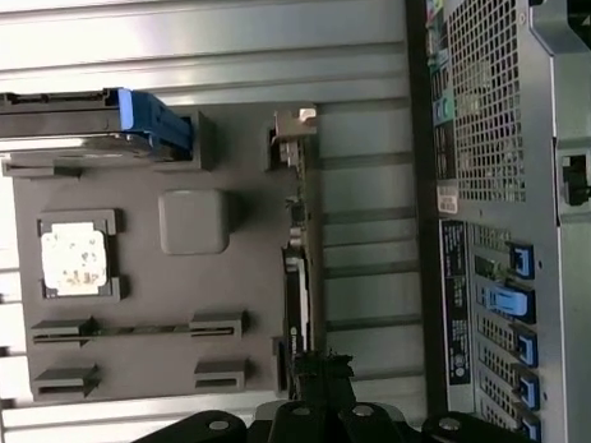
From the viewpoint of this photo, point (166, 17) is 35.6 centimetres away.
Point (253, 312) sits 36.5 centimetres from the camera.
A straight line from point (373, 375) to point (426, 111) would be 19.6 centimetres long.
The z-distance from the camera to point (453, 240) is 35.3 centimetres.
The camera is separated from point (483, 4) by 25.4 centimetres.
Measured point to point, point (402, 231) and point (253, 312) are 12.3 centimetres apart.
